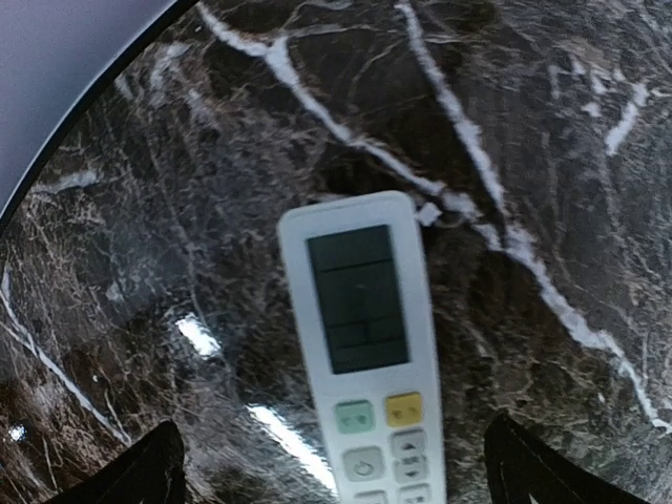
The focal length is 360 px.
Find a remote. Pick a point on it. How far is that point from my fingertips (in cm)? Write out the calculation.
Where the fingertips would meet: at (335, 443), depth ≈ 9.2 cm
Remote: at (353, 256), depth ≈ 9.1 cm
Ahead = object depth - fingertip depth = 9.1 - 9.2 = -0.1 cm
Right of the fingertips ≈ 0.4 cm
Down from the fingertips ≈ -5.3 cm
Straight-line distance = √(ahead² + right² + down²) = √((-0.1)² + 0.4² + (-5.3)²) = 5.3 cm
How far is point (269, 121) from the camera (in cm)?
10.7
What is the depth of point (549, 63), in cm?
9.6
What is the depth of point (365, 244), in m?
0.090
